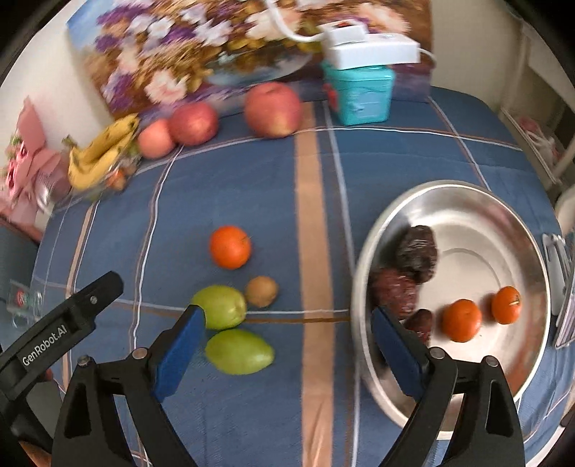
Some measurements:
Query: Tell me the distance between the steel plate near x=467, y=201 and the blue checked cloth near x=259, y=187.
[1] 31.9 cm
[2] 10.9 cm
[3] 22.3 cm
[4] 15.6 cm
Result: 3
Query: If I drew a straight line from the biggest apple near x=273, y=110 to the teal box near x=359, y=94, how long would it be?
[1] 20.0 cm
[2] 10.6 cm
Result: 2
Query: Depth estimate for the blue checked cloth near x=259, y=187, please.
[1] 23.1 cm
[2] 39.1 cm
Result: 1
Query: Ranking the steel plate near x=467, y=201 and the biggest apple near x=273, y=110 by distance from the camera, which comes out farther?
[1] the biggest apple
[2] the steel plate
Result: 1
